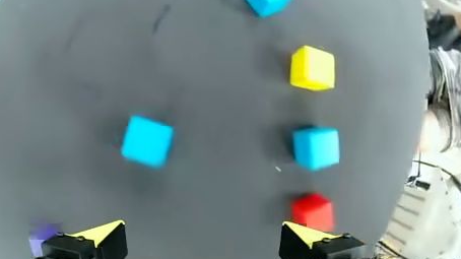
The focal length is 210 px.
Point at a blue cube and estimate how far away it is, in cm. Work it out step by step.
Position in the image: (146, 142)
Opposite edges: (125, 134), (169, 149)
Span in pixels = sqrt((169 - 125)^2 + (149 - 134)^2) = 46 px
Real span: about 3.5 cm
Depth = focal length * real span / span in pixels = 210 * 3.5 / 46 = 16.0 cm
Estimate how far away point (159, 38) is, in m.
0.17
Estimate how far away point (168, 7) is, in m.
0.17
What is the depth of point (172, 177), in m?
0.19
